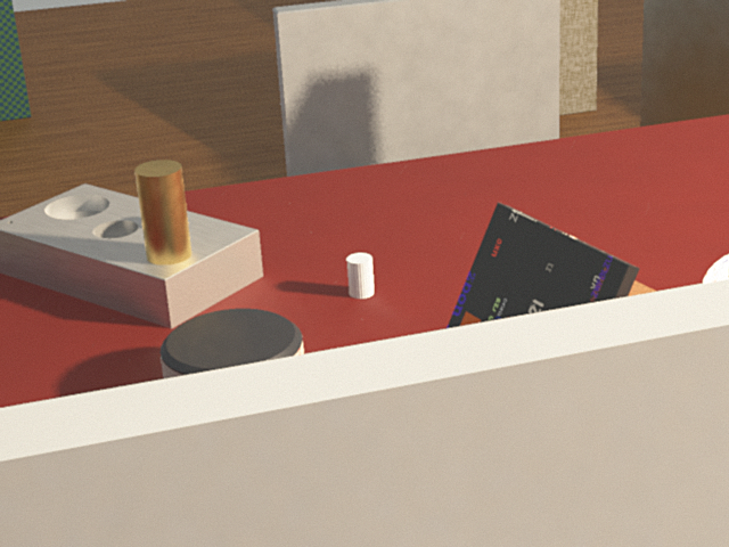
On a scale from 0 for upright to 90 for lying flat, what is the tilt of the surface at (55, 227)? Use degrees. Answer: 90°
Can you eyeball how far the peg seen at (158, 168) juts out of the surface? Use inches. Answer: 2.5 in
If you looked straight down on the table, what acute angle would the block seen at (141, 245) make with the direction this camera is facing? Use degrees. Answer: 51°
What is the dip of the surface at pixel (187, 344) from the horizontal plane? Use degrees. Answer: 0°
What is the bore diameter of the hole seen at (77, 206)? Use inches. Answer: 1.8 in
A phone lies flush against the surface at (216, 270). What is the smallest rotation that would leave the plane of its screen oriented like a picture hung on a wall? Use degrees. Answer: 0°
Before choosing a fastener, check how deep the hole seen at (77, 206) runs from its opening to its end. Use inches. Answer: 0.5 in
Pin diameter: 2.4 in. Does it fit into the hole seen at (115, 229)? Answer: no
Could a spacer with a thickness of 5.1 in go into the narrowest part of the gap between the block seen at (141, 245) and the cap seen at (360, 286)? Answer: no
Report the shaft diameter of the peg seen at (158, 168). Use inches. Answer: 1.2 in
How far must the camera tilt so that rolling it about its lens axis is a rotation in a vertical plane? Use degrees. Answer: 25°
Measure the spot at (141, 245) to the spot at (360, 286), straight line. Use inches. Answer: 6.0 in
